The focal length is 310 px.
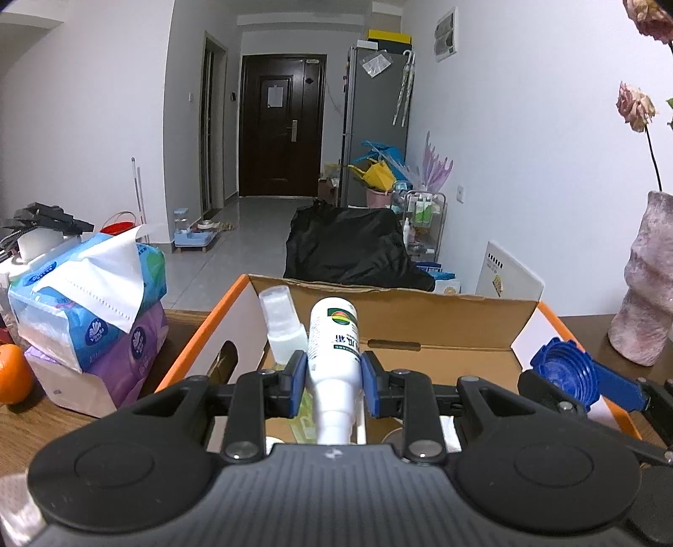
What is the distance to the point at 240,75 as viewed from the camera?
3.556 metres

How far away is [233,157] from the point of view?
3963mm

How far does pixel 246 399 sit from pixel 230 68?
435.7 centimetres

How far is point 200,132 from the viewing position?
274.5 cm

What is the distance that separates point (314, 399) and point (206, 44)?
368.8cm

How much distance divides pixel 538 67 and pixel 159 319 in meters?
1.325

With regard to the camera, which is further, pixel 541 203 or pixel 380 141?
pixel 380 141

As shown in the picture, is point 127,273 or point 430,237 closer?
point 127,273

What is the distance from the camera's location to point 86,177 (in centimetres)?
196.8

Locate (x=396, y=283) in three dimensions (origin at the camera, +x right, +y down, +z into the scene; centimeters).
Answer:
(24.6, 1.0, 123.6)

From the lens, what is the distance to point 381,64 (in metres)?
2.216

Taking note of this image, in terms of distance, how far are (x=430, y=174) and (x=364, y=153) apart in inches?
30.62

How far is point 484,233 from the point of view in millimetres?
1311

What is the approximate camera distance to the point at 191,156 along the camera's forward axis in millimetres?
2633

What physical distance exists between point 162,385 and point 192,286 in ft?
6.377

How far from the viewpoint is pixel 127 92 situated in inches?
68.31

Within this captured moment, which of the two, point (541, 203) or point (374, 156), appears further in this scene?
point (374, 156)

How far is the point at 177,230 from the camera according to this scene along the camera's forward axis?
2.422 meters

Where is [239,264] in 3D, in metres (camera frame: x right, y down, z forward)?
(-0.709, -0.119, 2.251)

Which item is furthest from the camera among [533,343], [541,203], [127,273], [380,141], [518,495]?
[380,141]

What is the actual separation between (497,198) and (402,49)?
6.528 feet

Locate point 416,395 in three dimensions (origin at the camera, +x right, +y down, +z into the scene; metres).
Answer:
(0.024, 0.034, 0.086)

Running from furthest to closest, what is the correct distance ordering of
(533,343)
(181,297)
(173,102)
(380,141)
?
(380,141) > (173,102) > (181,297) > (533,343)
